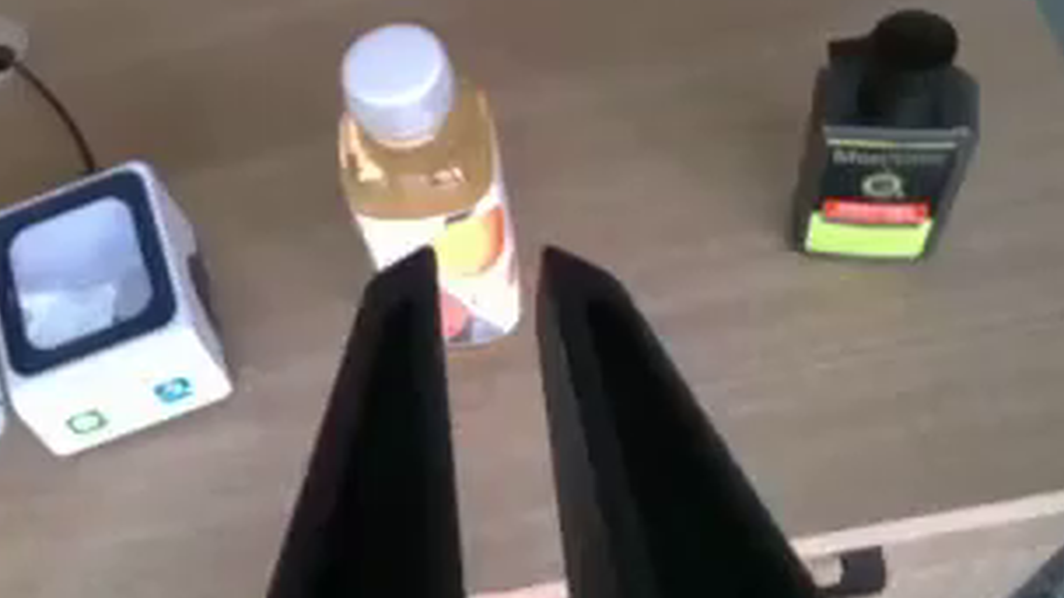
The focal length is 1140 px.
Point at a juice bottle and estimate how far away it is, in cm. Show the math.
Pixel: (421, 162)
Opposite edges: (346, 199), (502, 172)
Apparent size = sqrt((502 - 346)^2 + (199 - 172)^2) = 158 px
Physical size ≈ 6.4 cm
Depth = focal length * physical size / apparent size = 1140 * 6.4 / 158 = 46.2 cm
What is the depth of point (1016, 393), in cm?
51.2
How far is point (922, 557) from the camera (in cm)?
54.7
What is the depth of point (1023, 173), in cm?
56.4
